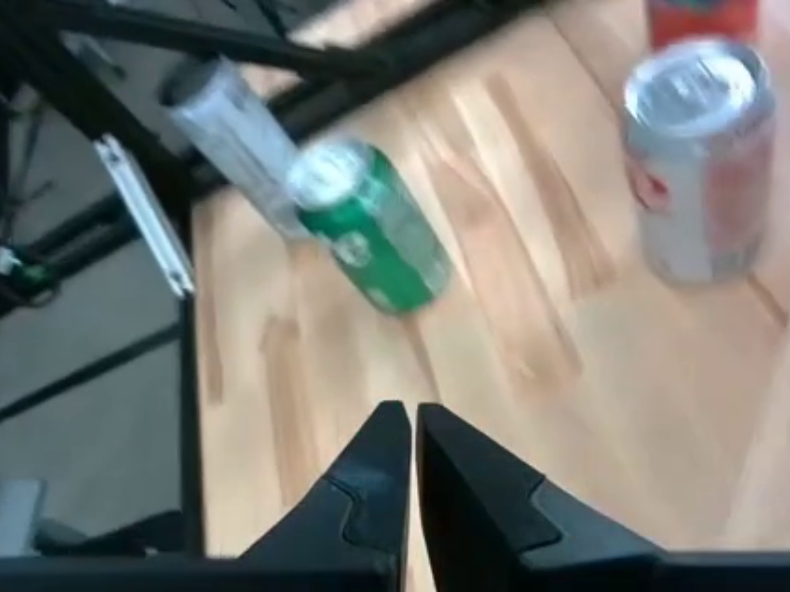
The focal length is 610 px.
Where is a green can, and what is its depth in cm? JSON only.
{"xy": [351, 194], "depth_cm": 33.3}
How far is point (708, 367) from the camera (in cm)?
32.0
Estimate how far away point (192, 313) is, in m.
0.536
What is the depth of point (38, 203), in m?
2.672
